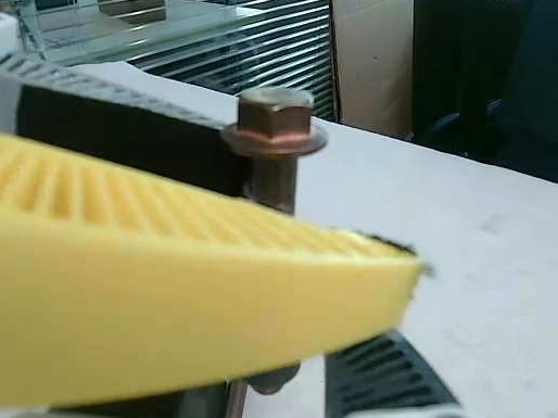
I'd like the distance from the camera to the surface at 552,15.
1. 586 millimeters 2. 238 millimeters 3. 374 millimeters 4. 918 millimeters
1

The surface at 480,222 is further than the surface at 506,307 by how much?
1. 15 millimeters 2. 25 millimeters 3. 70 millimeters 4. 42 millimeters
3

The surface at 546,0 further away than the surface at 354,162?
1. Yes 2. No
1

How far away from the viewer does the surface at 553,70 sit?
1. 603 millimeters 2. 4742 millimeters 3. 2385 millimeters 4. 1199 millimeters
1

Camera-to-surface at 292,394 range?
1. 939 millimeters 2. 486 millimeters 3. 251 millimeters
3

